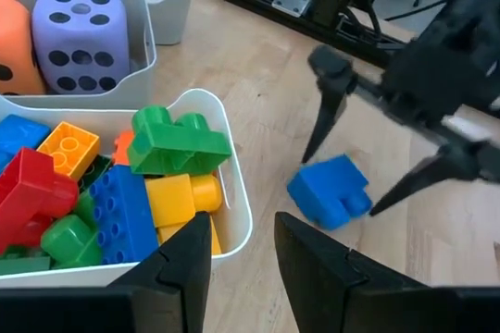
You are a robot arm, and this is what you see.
From the camera's view, to sweep the small blue brick at pixel <18, 132> away from the gripper, do you sweep to the left?
yes

Is it true that the small blue brick at pixel <18, 132> is anywhere but the right half of the image?
yes

